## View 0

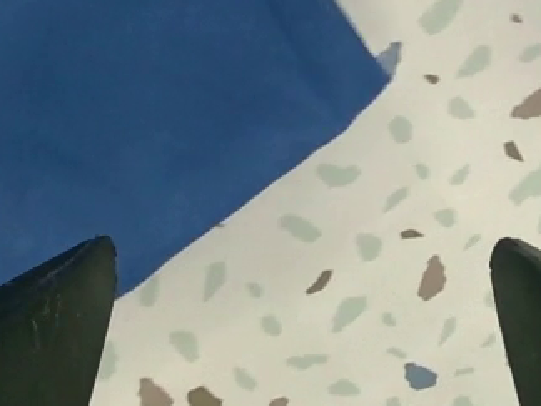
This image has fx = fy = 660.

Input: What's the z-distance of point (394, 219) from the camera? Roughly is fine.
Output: Approx. 0.28 metres.
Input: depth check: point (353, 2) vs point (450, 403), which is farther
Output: Point (450, 403).
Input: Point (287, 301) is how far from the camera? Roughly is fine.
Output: Approx. 0.28 metres.
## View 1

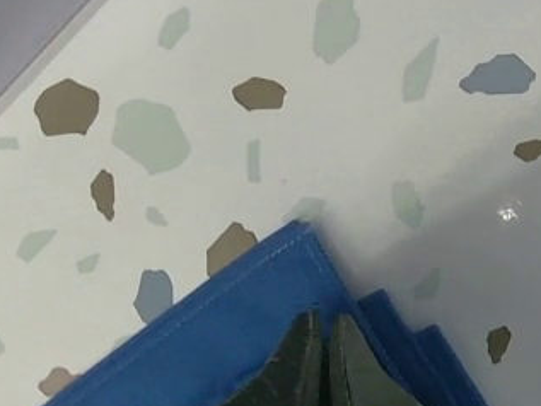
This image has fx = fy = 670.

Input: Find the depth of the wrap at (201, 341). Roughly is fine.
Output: Approx. 0.18 metres.
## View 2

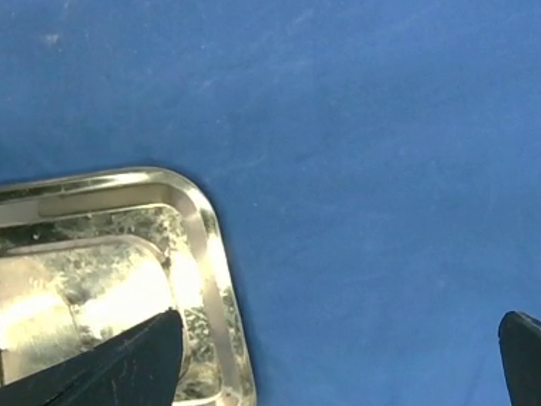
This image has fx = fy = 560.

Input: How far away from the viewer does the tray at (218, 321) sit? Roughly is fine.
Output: Approx. 0.31 metres.
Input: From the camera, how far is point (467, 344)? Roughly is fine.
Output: Approx. 0.29 metres.
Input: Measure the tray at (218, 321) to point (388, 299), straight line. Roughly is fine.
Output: Approx. 0.09 metres.
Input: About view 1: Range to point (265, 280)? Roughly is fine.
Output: Approx. 0.17 metres.
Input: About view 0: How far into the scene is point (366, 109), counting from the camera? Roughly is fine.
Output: Approx. 0.26 metres.
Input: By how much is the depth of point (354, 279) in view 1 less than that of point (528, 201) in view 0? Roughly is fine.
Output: 0.13 metres.
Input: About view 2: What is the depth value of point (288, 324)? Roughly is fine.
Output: Approx. 0.30 metres.
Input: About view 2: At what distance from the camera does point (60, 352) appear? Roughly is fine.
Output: Approx. 0.33 metres.
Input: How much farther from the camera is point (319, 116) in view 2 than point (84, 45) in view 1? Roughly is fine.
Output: 0.08 metres.
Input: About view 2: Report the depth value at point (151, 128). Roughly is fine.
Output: Approx. 0.29 metres.
